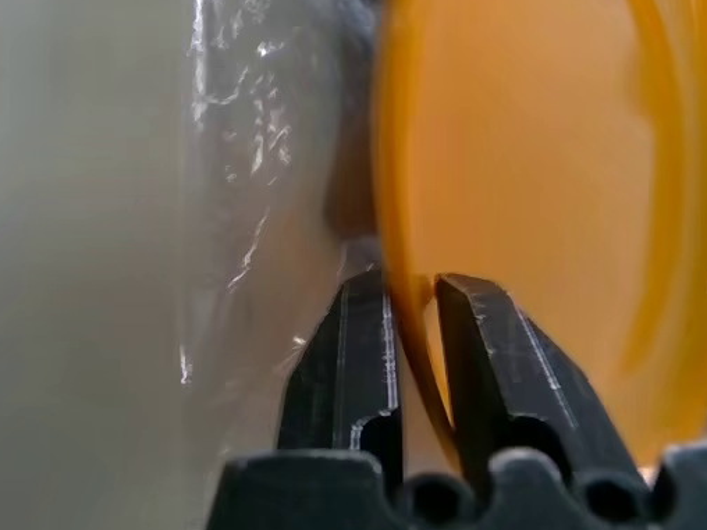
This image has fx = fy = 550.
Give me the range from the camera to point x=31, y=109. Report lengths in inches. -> About 4.3 inches
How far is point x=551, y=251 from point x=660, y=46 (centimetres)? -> About 10.6 centimetres
